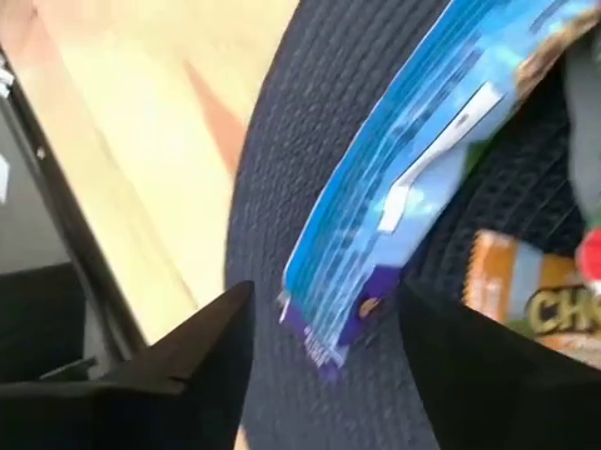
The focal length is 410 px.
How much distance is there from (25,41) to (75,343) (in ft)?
5.72

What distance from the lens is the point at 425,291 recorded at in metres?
0.10

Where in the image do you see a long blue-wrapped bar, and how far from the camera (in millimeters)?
(408, 214), 112 millimeters

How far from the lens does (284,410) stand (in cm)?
16.7

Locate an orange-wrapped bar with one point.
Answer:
(560, 294)

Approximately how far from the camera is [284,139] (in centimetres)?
15.3

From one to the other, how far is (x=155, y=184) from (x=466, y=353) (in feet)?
0.55

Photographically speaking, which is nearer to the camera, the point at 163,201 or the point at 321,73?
the point at 321,73

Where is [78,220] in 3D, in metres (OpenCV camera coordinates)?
(-0.137, -0.003, 0.245)

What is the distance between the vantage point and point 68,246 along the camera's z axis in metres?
0.25

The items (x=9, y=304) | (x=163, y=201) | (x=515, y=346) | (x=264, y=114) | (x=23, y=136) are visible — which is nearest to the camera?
(x=515, y=346)

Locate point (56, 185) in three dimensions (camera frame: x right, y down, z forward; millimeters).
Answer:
(-157, -25, 255)

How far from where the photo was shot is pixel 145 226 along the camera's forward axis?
20.7 cm

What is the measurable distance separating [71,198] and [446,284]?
226 millimetres

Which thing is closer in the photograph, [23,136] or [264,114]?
[264,114]

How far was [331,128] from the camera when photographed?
142mm

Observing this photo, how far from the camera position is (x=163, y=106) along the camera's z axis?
7.51 inches

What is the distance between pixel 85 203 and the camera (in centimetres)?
23.7

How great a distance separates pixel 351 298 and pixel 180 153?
0.364 feet
